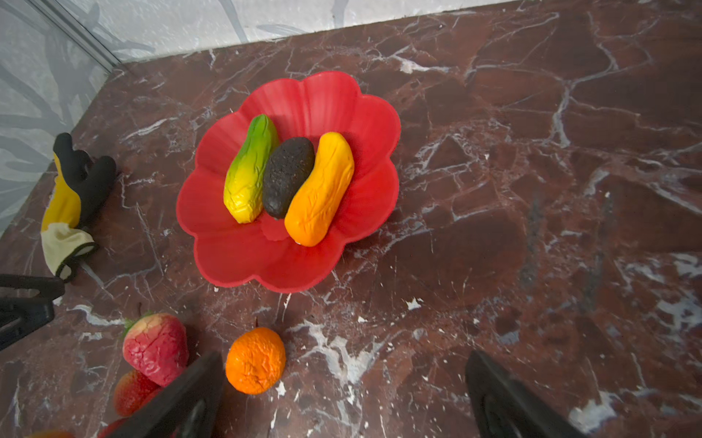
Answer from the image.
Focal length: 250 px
Prompt: If the robot's rightward approach in the camera view was meant to end in line with the avocado, which error did it make, stopped short or overshot?
Response: Overshot

Prompt: Answer true or false: in the wrist camera view, the gripper is to the left of the avocado.
Response: False

